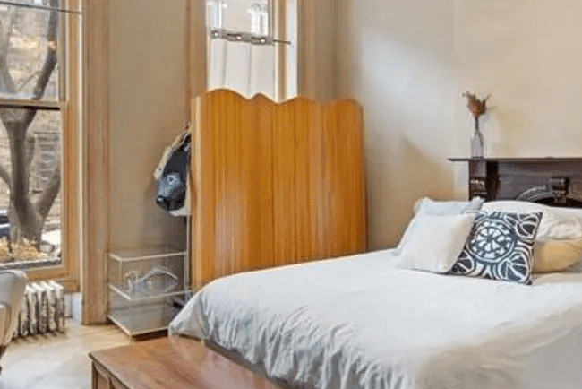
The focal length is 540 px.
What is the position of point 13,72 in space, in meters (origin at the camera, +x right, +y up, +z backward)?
(-2.03, 0.90, -3.88)

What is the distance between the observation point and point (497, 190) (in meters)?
3.97

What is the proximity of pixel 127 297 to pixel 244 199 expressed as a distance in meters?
1.12

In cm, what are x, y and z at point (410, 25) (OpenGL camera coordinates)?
(104, 149, -474)

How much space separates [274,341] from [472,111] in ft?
8.54

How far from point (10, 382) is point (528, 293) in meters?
2.79

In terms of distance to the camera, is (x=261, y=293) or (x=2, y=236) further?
(x=2, y=236)

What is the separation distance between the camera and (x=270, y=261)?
4.28 m

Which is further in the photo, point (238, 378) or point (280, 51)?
point (280, 51)

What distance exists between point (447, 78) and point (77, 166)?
3.01 meters

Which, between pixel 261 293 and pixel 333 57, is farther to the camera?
pixel 333 57

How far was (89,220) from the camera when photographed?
4.02m

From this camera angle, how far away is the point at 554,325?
2.15 meters

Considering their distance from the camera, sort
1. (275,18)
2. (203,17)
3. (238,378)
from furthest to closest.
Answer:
(275,18), (203,17), (238,378)

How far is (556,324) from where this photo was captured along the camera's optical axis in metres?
2.16

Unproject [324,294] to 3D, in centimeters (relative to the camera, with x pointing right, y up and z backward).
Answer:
(15, -45, -250)

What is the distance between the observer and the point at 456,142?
14.1ft

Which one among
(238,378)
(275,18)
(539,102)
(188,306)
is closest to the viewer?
(238,378)

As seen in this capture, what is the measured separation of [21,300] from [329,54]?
3652 mm

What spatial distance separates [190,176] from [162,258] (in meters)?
0.75

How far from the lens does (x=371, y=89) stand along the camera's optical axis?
5.13 metres

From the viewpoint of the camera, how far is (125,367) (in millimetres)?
2292

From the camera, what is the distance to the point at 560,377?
82.3 inches
